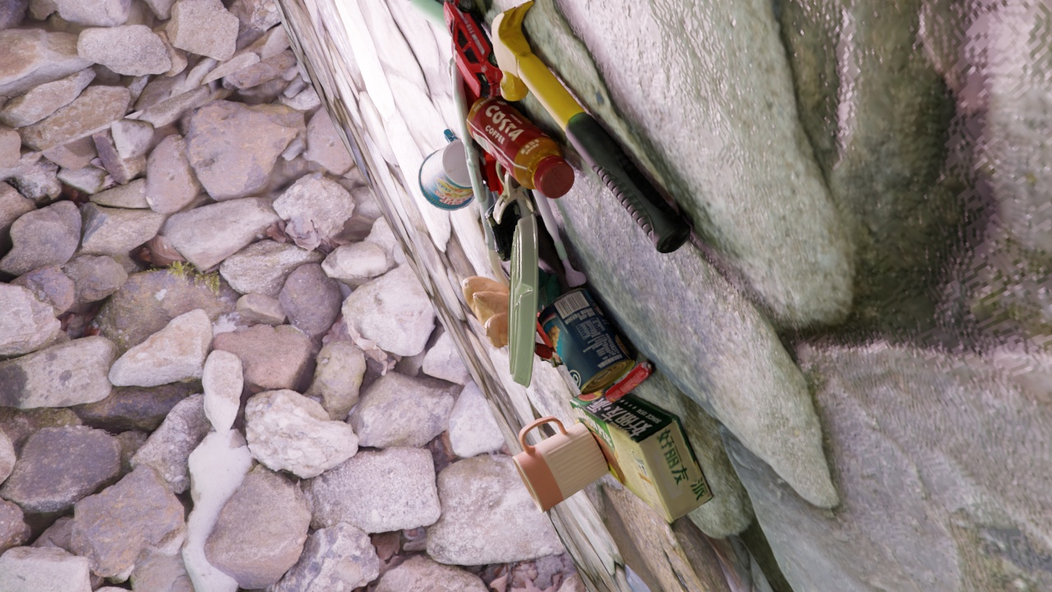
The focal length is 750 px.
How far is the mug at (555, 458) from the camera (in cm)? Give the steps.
Opposite edges: (522, 480), (593, 435)
Physical size ≈ 11.3 cm
Size in the image = √((593 − 522)² + (480 − 435)²) = 84 px
Distance = focal length × physical size ÷ size in the image = 750 × 11.3 ÷ 84 = 100.9 cm
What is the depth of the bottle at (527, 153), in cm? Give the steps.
Opposite edges: (474, 101), (566, 193)
Physical size ≈ 14.1 cm
Size in the image = √((566 − 474)² + (193 − 101)²) = 130 px
Distance = focal length × physical size ÷ size in the image = 750 × 14.1 ÷ 130 = 81.3 cm
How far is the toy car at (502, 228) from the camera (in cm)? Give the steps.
Opposite edges: (491, 208), (506, 261)
Physical size ≈ 7.9 cm
Size in the image = √((506 − 491)² + (261 − 208)²) = 55 px
Distance = focal length × physical size ÷ size in the image = 750 × 7.9 ÷ 55 = 107.7 cm
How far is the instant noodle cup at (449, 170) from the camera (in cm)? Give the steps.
Opposite edges: (448, 142), (461, 208)
Physical size ≈ 9.9 cm
Size in the image = √((461 − 448)² + (208 − 142)²) = 67 px
Distance = focal length × physical size ÷ size in the image = 750 × 9.9 ÷ 67 = 110.8 cm
